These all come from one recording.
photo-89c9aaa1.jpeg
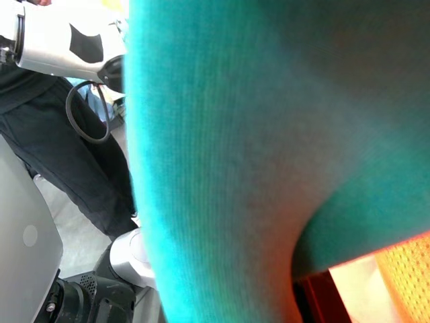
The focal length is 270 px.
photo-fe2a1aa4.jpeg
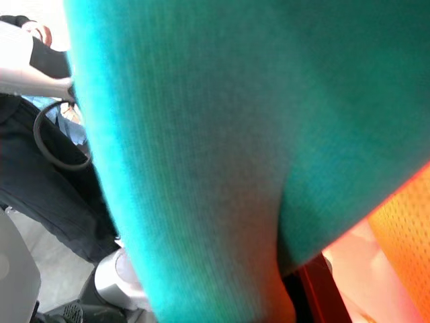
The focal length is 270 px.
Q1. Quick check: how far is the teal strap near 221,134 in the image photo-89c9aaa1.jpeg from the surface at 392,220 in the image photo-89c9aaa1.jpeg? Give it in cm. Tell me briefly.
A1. Best guess: 5.1 cm.

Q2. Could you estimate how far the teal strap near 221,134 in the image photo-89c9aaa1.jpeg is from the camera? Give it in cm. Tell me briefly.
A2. Roughly 5.0 cm from the viewpoint.

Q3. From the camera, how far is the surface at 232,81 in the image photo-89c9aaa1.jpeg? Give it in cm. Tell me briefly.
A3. 4.8 cm, roughly.

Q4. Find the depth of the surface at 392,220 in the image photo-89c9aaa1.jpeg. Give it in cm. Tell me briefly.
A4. About 6.6 cm from the camera.

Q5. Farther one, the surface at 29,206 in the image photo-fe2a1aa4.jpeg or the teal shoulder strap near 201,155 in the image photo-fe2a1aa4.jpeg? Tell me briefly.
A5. That's the surface at 29,206 in the image photo-fe2a1aa4.jpeg.

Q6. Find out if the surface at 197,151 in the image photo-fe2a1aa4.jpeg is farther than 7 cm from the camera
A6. nope

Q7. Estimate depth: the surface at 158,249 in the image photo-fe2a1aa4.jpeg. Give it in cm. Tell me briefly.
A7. Looks like 4.9 cm.

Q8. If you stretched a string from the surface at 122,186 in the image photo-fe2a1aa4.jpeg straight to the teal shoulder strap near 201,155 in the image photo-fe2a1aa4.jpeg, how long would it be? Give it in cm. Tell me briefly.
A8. The distance is about 1.5 cm.

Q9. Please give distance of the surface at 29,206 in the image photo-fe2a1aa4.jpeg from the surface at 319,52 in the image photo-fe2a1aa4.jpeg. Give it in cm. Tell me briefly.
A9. Just about 75.4 cm.

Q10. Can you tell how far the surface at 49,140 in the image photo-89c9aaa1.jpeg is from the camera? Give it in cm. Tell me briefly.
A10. Around 70.0 cm.

